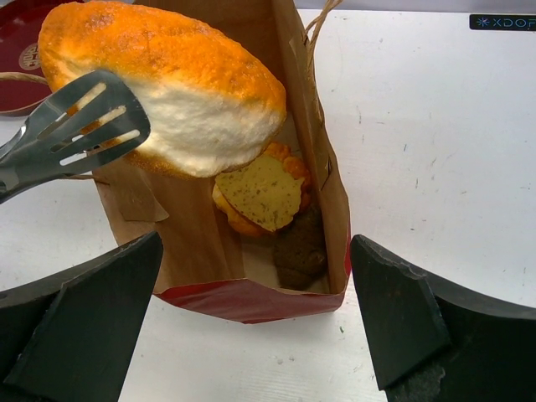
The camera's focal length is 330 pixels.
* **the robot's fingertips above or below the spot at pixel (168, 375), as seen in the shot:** above
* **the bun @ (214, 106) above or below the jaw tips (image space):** above
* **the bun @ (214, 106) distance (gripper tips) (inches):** 3
